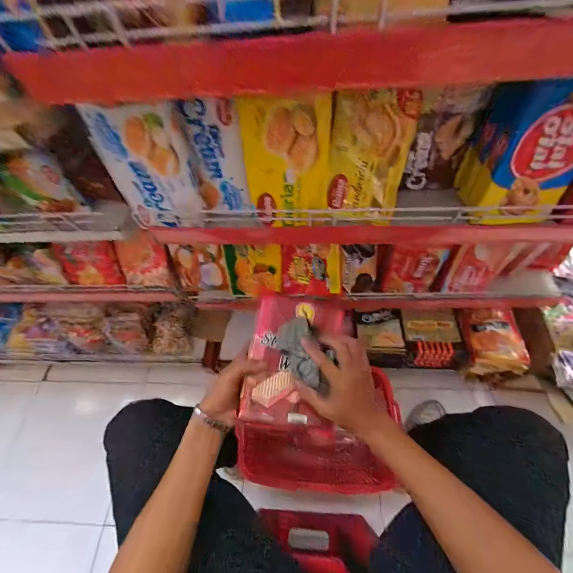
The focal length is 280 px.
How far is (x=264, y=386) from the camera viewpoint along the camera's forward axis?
16.28 inches

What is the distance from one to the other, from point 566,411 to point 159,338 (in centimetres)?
115.5

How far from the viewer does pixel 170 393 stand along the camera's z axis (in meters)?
1.000

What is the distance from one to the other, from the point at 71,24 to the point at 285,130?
231 millimetres

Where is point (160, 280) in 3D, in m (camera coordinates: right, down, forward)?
(-0.308, -0.014, 0.672)

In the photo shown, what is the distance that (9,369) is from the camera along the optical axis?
1069 mm

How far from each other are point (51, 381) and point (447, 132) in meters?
1.465

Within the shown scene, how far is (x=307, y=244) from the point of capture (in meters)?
0.607

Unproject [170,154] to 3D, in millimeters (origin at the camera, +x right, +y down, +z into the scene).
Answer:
(-159, -181, 379)

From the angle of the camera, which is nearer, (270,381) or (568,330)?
(270,381)

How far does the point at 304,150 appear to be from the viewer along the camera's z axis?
0.395m

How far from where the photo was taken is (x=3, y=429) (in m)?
1.087

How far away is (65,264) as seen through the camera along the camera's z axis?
2.238 feet

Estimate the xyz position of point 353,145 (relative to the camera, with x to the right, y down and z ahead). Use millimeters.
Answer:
(105, -219, 431)

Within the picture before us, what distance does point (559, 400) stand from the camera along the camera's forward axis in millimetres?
708

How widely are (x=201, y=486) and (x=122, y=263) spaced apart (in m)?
0.523

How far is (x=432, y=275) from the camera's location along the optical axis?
0.580 metres

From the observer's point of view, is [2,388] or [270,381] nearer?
[270,381]

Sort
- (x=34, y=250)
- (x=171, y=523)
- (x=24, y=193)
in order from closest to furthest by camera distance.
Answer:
(x=171, y=523) → (x=24, y=193) → (x=34, y=250)

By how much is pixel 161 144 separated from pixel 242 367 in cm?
33.5

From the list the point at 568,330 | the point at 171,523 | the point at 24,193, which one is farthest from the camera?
the point at 568,330

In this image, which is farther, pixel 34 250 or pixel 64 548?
pixel 64 548

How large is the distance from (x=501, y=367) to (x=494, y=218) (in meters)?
0.494
